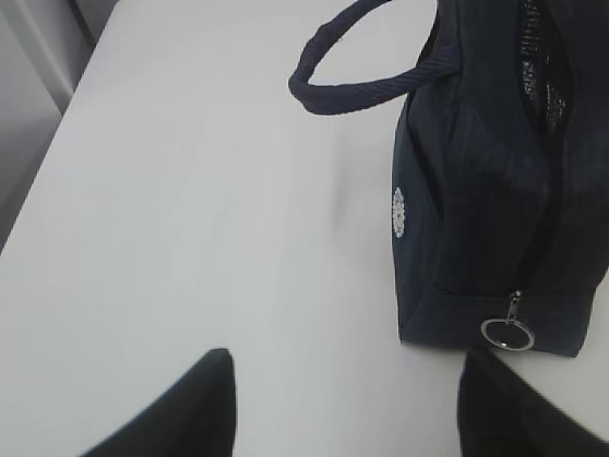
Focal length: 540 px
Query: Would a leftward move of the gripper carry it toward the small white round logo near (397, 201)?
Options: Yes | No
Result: No
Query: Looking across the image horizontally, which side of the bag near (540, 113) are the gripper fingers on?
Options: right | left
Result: left
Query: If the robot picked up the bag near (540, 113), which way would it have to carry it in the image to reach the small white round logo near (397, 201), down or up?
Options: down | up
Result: down
